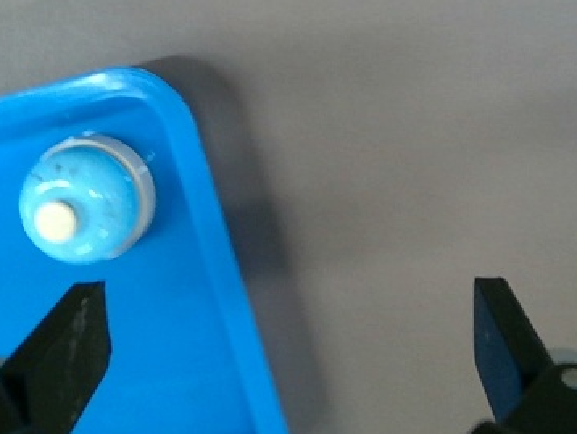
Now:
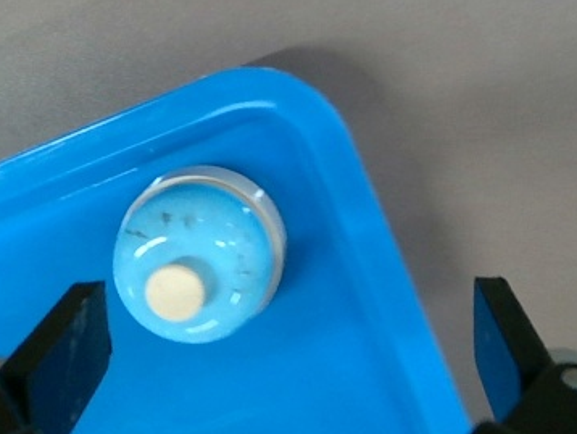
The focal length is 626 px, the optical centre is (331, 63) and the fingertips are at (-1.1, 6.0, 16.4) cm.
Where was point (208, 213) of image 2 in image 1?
[89, 170]
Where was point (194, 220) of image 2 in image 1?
[78, 173]
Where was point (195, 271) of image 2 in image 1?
[73, 209]
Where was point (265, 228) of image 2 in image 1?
[135, 187]
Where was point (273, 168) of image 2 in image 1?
[151, 144]
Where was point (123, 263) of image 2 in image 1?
[26, 197]
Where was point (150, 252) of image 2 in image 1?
[46, 191]
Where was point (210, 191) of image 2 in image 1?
[98, 154]
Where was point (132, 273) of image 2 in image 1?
[30, 204]
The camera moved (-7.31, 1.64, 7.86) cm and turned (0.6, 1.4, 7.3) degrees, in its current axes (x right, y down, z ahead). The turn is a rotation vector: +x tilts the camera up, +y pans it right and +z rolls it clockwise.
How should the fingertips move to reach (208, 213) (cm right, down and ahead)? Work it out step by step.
Match in image 1: (89, 170)
Lens distortion: small
With the camera's turn undone = (89, 170) rotated by (-0.6, -1.4, -7.3) degrees = (87, 209)
Parallax in x = 87 - 208 = -121 px
Pixels from centre = 87 - 331 = -244 px
Depth = (focal length × move right - pixels from centre × move ahead) / parallax = (626 × (-7.31) - (-244) × 7.86) / (-121) = (-4576.06 - (-1917.84)) / (-121) = -2658.22 / (-121) = 22.0 cm
Right of the camera = (x - centre x) × depth / focal length = (208 - 331) × 22.0 / 626 = -4.3 cm
Down from the camera = (y - centre y) × depth / focal length = (213 - 63) × 22.0 / 626 = 5.3 cm
Offset = (right, down, depth) - fingertips = (-4.3, 5.3, 22.0) - (-1.1, 6.0, 16.4) = (-3.2, -0.7, 5.6) cm
Between the fingers? no
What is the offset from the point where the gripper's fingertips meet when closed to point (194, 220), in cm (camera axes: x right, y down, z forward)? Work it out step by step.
Match in image 1: (78, 173)
Lens distortion: small
With the camera's turn undone = (78, 173) rotated by (-0.6, -1.4, -7.3) degrees = (76, 214)
Parallax in x = 76 - 194 = -118 px
Pixels from centre = 76 - 331 = -255 px
Depth = (focal length × move right - pixels from centre × move ahead) / parallax = (626 × (-7.31) - (-255) × 7.86) / (-118) = (-4576.06 - (-2004.3)) / (-118) = -2571.76 / (-118) = 21.8 cm
Right of the camera = (x - centre x) × depth / focal length = (194 - 331) × 21.8 / 626 = -4.8 cm
Down from the camera = (y - centre y) × depth / focal length = (220 - 63) × 21.8 / 626 = 5.5 cm
Offset = (right, down, depth) - fingertips = (-4.8, 5.5, 21.8) - (-1.1, 6.0, 16.4) = (-3.7, -0.5, 5.4) cm
Between the fingers? no
